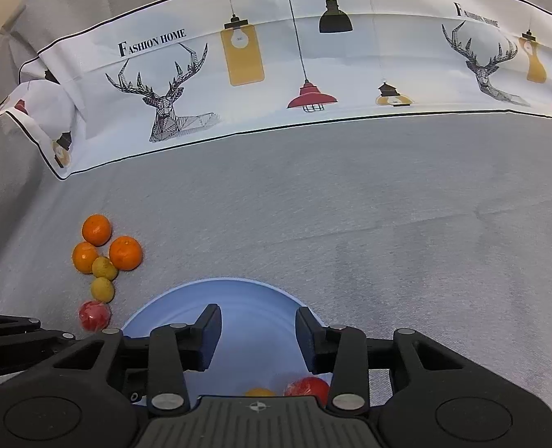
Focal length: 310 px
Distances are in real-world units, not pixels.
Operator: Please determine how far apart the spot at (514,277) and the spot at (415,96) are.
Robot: 35.0 cm.
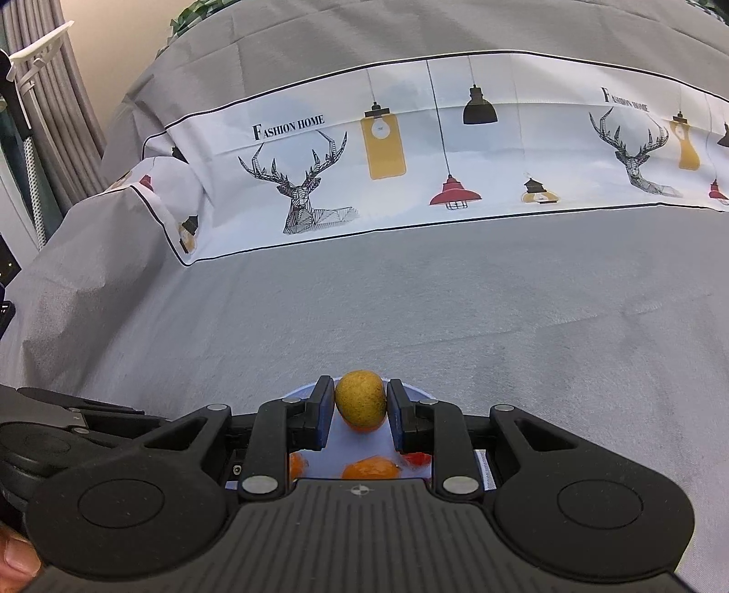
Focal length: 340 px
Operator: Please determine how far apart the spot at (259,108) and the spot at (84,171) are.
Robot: 67.5 cm.
